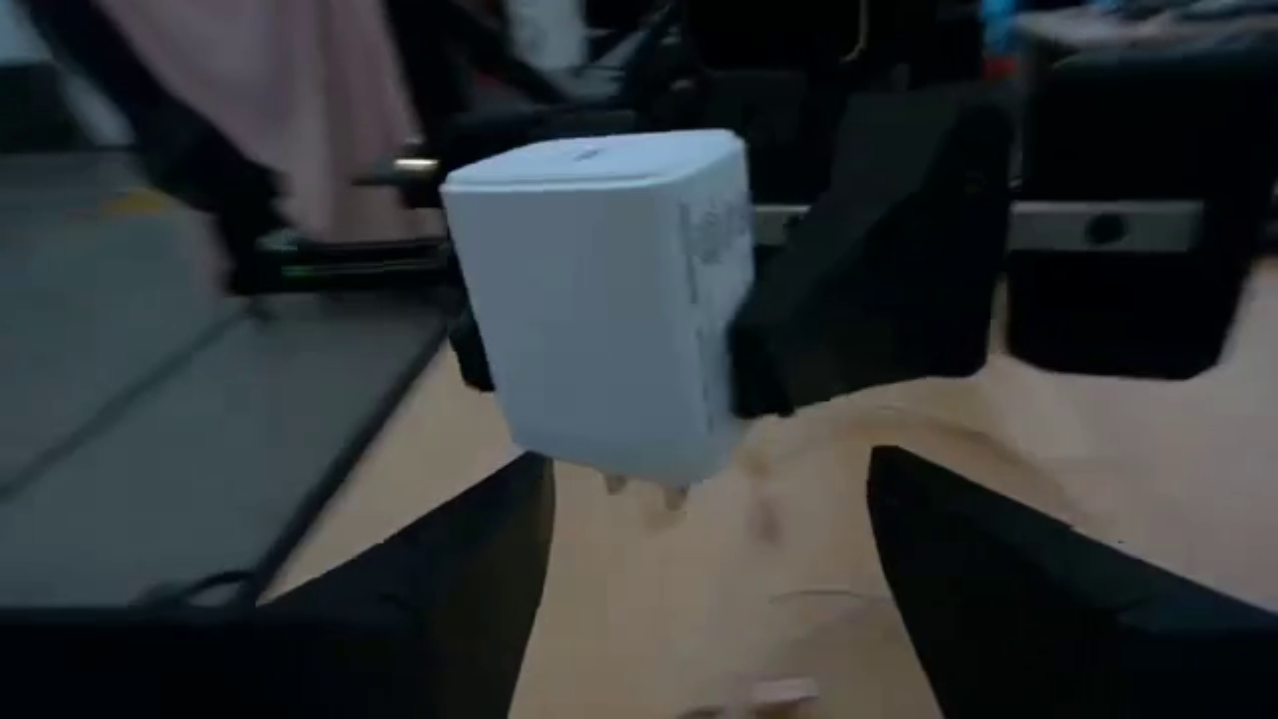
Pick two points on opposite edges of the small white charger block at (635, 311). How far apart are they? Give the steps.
Physical span ≈ 3.6 cm
Edge pixels: (477, 323), (740, 304)
Span in the image = √((740 - 477)² + (323 - 304)²) = 264 px
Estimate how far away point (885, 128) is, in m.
0.111
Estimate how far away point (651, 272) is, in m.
0.075
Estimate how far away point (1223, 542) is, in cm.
28.1
